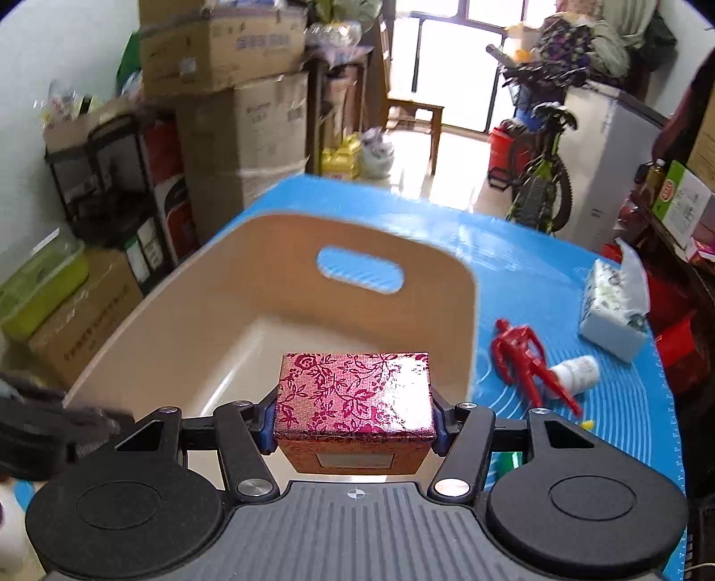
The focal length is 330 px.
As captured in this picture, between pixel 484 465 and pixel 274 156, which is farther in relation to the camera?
pixel 274 156

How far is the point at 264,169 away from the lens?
0.931m

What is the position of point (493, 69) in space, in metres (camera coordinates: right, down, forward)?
(1.181, -2.129, 2.130)

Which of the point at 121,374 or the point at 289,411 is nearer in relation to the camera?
the point at 289,411

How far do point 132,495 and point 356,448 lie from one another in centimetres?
7.0

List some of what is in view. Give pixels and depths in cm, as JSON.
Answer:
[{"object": "box", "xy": [355, 393], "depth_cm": 10.6}, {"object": "tissue pack", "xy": [611, 308], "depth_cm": 31.8}, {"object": "bin", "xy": [187, 322], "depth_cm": 23.2}, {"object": "small bottle", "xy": [576, 373], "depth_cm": 27.1}, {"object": "figurine", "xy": [523, 358], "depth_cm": 29.9}]

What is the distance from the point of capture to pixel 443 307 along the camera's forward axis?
26.7 centimetres

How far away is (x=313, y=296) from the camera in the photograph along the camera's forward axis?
12.63 inches

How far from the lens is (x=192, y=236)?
1.092 m

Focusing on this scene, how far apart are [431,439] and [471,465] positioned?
32 mm

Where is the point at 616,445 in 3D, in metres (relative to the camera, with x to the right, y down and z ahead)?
(0.270, 0.136, 0.249)

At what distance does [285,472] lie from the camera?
0.226m

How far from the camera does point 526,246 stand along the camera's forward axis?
19.17 inches

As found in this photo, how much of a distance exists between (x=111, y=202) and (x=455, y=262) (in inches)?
38.81

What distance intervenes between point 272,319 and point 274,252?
0.239ft

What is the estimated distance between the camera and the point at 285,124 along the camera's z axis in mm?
934

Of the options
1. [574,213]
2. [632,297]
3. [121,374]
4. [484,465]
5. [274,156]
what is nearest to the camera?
[484,465]

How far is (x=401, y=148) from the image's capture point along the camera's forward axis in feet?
6.880
